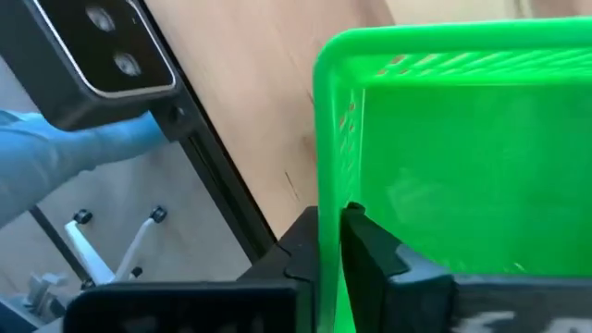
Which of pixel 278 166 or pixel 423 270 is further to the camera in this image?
pixel 278 166

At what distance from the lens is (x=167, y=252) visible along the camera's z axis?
1.138 meters

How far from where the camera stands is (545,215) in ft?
0.409

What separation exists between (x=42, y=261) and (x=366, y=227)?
1.775m

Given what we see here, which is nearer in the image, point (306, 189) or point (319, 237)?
point (319, 237)

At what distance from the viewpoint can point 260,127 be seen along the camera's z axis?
141 millimetres

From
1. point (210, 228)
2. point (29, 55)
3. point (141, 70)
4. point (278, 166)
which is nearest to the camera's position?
point (29, 55)

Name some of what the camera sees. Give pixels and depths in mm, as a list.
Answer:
- green wall [481, 166]: 124 mm

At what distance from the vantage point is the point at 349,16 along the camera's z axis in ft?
0.392

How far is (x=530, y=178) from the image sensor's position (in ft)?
0.399

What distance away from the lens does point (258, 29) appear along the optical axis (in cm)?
12.8

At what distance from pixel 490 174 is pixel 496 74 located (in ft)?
0.137

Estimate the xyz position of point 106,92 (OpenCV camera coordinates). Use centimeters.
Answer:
(-6.3, -2.4, 9.6)

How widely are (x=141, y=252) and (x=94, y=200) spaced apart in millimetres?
272

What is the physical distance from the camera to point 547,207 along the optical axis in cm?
12.4

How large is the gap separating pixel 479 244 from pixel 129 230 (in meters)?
1.276

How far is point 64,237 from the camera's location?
1252mm

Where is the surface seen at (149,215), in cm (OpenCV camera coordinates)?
(-56.5, 17.9, 110.5)
